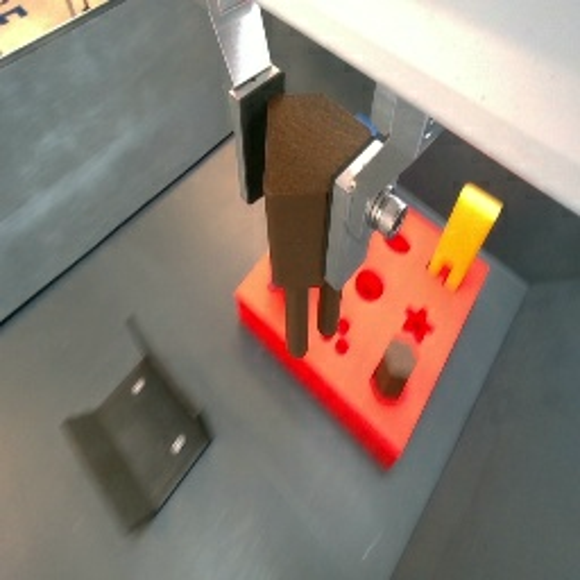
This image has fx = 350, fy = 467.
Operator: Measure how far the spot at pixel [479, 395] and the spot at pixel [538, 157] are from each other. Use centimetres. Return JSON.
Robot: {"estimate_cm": 43.4}
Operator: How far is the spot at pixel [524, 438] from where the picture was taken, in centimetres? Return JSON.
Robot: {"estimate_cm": 35.5}
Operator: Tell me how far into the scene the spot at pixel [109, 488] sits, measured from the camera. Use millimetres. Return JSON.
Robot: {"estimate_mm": 352}
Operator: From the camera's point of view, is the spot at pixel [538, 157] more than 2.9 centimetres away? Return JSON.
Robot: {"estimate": true}
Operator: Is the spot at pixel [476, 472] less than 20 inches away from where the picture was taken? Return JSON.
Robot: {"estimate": true}
